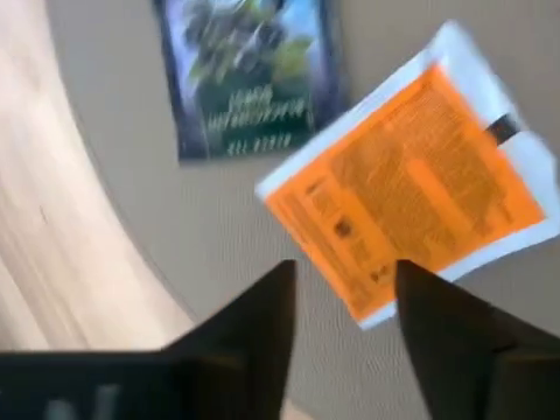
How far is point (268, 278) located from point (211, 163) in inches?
2.67

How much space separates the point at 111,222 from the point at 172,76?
6.8 cm

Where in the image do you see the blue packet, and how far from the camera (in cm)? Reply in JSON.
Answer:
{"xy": [249, 71], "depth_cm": 13.2}

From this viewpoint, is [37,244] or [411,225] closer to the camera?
[411,225]

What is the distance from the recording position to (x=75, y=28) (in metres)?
0.157

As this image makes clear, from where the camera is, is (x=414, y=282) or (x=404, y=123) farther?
(x=404, y=123)

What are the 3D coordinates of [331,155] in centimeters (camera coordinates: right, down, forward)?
(1.7, -1.8, 12.3)

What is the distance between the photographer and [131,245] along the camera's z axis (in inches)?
6.59

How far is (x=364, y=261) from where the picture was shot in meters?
0.124

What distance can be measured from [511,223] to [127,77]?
5.78 inches

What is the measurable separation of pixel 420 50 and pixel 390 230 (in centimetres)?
5.7

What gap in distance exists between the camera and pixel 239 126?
0.452 ft

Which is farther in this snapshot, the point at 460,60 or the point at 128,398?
the point at 460,60

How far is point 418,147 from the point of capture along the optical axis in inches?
4.43

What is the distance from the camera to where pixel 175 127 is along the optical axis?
148 millimetres

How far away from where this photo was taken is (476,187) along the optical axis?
0.109 meters

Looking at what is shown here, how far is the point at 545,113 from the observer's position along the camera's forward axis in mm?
105

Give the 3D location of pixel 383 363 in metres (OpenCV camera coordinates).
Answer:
(0.038, 0.057, 0.136)

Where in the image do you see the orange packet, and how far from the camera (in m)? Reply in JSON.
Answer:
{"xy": [415, 191], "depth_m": 0.115}
